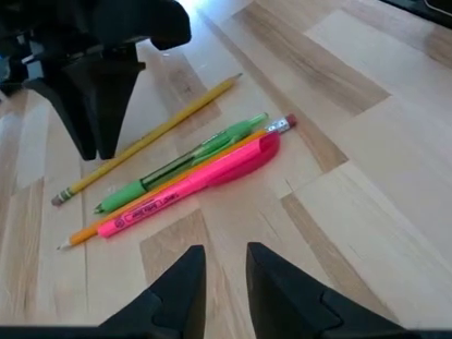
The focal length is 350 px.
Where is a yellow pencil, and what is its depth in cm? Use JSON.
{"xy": [69, 192], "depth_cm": 29.8}
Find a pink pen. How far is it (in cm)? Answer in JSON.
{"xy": [231, 167], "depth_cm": 22.0}
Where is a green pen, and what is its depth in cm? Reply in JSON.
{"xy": [239, 131], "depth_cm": 23.7}
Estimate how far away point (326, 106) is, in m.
0.225
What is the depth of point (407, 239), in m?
0.154
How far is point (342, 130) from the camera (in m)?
0.207
